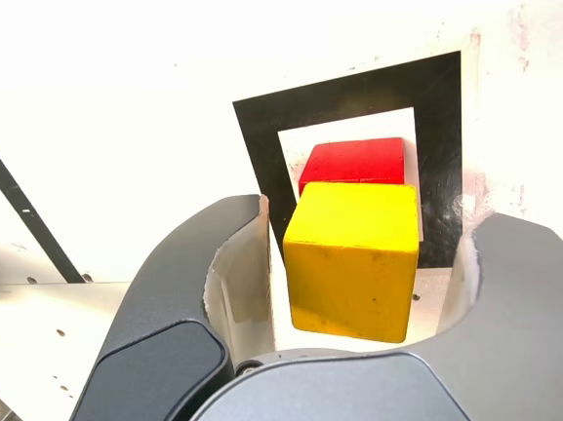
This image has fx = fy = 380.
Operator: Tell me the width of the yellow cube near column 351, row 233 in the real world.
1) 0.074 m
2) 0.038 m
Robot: 2
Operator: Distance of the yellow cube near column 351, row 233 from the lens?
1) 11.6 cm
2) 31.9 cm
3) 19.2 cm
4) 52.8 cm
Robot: 1
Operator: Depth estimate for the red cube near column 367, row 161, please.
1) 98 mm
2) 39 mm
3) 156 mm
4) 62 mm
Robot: 3
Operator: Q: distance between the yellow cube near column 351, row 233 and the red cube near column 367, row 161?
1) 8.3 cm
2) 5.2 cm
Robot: 2
